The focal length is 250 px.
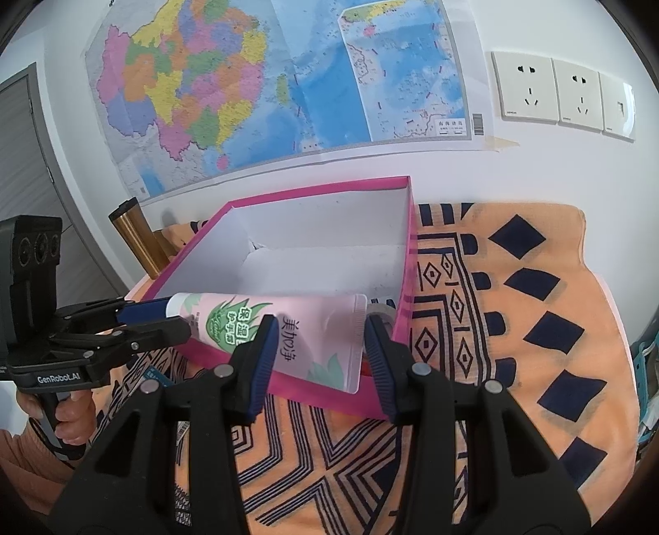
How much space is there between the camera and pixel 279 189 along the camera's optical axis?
41.5 centimetres

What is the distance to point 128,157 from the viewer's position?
20.89 inches

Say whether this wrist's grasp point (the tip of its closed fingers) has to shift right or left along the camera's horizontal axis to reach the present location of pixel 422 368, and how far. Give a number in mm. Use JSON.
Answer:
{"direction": "right", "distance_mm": 34}

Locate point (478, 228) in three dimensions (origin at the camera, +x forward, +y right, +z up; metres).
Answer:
(0.283, 0.208, 0.039)

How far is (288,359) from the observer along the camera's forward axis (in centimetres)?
12.4

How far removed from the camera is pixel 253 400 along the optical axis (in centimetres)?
6.8

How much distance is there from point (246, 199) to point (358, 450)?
0.36 metres

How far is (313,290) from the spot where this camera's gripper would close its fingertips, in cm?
20.5

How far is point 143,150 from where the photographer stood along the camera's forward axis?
0.49m

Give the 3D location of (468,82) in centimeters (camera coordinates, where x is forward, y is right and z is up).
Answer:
(20.1, 17.2, 20.2)

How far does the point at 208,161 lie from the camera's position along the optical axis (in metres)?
0.43

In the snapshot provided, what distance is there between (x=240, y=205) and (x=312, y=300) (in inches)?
12.32

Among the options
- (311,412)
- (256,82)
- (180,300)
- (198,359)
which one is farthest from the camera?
(256,82)

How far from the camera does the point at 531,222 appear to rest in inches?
9.46

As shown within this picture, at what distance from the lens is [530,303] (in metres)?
0.21

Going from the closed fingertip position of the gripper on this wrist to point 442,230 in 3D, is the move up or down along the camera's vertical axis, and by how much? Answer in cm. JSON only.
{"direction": "up", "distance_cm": 7.3}

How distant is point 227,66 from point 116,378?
1.769ft

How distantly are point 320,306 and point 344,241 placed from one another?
25.8cm

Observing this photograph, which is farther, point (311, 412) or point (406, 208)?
point (406, 208)

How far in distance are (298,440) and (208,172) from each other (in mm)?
475

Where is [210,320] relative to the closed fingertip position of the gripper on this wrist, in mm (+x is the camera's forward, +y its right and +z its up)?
(16, -69, -3)

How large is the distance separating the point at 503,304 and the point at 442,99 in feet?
0.81

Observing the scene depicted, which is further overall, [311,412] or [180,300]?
[311,412]

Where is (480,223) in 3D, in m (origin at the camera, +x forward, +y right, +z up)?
(0.278, 0.209, 0.045)

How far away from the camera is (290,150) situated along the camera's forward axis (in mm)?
359

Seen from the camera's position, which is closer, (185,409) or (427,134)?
(185,409)

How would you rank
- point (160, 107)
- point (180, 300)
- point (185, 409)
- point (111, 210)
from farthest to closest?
point (111, 210) > point (160, 107) > point (180, 300) > point (185, 409)
